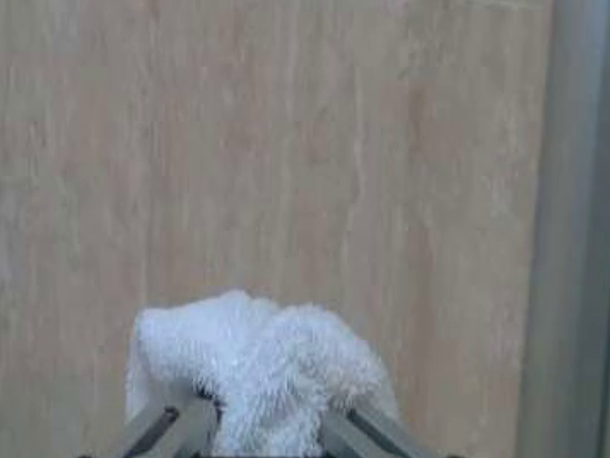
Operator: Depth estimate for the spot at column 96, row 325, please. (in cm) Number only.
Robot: 33.5
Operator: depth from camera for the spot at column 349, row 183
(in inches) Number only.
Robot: 14.5
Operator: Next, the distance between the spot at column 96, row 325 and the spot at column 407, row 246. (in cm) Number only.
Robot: 20.6
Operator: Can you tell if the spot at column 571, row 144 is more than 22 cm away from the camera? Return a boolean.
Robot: true
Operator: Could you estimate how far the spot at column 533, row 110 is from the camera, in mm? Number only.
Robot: 395
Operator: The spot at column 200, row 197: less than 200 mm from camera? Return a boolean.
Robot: false
